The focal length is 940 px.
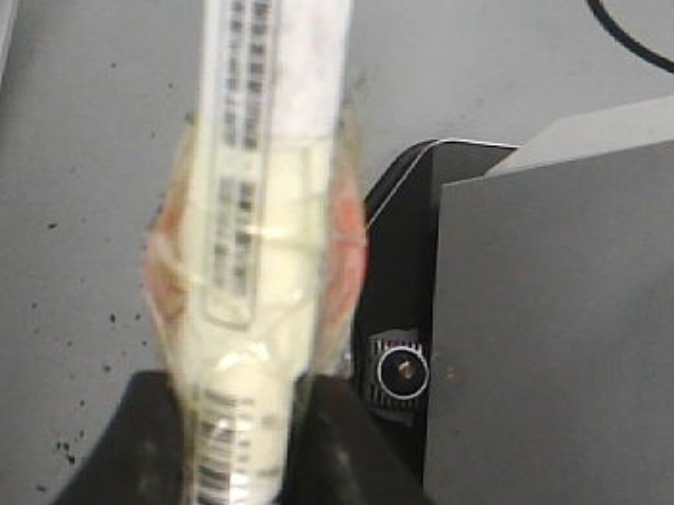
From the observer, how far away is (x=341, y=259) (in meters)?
0.116

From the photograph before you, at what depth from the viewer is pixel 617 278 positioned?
0.661m

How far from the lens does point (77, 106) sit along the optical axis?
1.103m

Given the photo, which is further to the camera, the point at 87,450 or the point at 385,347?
the point at 87,450

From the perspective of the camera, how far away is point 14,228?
1068 millimetres

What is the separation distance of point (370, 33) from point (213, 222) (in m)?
1.097

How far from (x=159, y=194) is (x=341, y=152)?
1012 millimetres

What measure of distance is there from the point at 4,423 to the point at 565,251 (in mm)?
644

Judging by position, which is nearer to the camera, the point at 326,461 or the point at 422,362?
the point at 326,461

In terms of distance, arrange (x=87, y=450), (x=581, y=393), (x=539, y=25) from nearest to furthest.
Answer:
(x=581, y=393) < (x=87, y=450) < (x=539, y=25)

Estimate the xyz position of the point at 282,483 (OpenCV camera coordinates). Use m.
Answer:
(-0.007, 0.027, 0.116)

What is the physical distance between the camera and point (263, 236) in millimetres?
104

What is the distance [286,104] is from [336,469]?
0.121 ft

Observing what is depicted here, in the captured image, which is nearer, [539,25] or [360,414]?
[360,414]

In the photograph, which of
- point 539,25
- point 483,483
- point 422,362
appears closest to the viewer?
point 483,483

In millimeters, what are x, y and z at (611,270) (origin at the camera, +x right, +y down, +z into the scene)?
(185, 11, 669)

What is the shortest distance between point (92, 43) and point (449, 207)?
497 mm

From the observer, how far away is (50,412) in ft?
3.408

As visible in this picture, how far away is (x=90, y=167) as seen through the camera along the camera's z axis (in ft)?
3.581

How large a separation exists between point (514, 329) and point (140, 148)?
20.79 inches

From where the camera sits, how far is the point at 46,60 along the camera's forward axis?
1.108 meters

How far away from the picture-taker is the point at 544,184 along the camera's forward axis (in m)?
0.761

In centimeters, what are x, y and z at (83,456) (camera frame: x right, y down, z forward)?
(-27.8, 22.3, 103.6)
